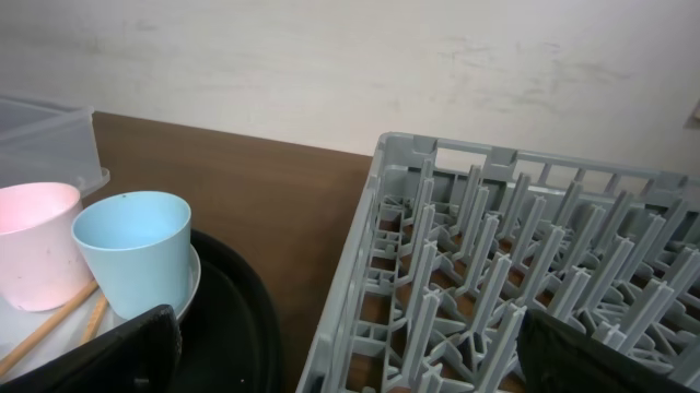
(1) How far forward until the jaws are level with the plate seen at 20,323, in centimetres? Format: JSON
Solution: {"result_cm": 13.6}
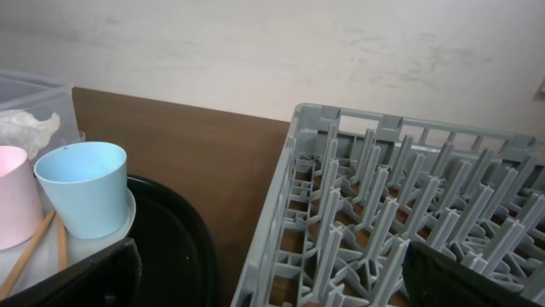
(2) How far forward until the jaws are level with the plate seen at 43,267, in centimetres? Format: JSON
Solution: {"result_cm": 12.1}
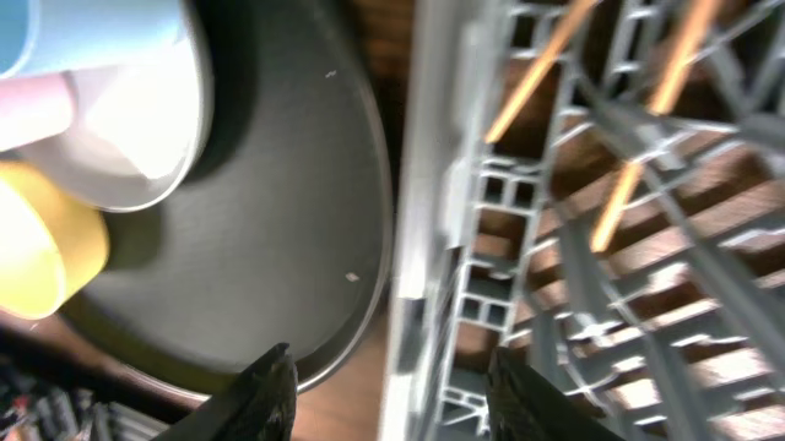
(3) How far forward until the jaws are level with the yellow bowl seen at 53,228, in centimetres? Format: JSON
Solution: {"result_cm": 16.0}
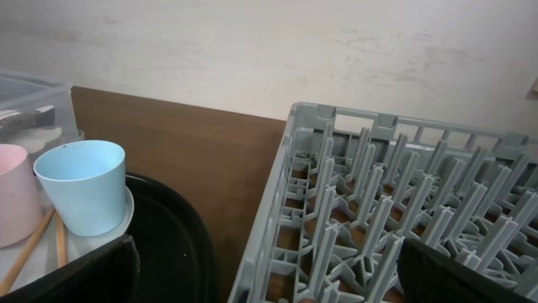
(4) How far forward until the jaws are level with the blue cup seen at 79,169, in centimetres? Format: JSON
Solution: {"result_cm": 18.3}
